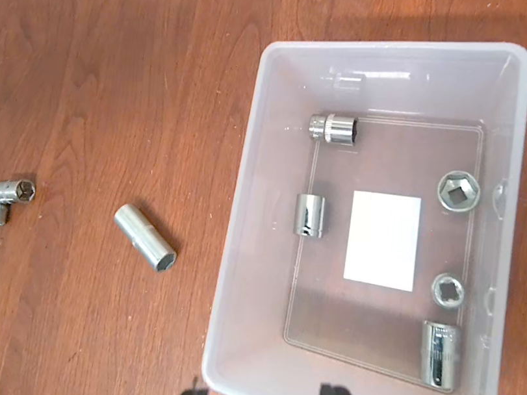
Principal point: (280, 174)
Question: Express the location of the long socket relative to the camera as a 3D vector in inches, with the axes being x right, y down, z forward.
Answer: (-3.1, 1.6, 11.0)

Question: Measured from the camera, what are the coordinates of the white square along x right, y down, z forward? Please use inches.
Answer: (2.4, 1.4, 9.2)

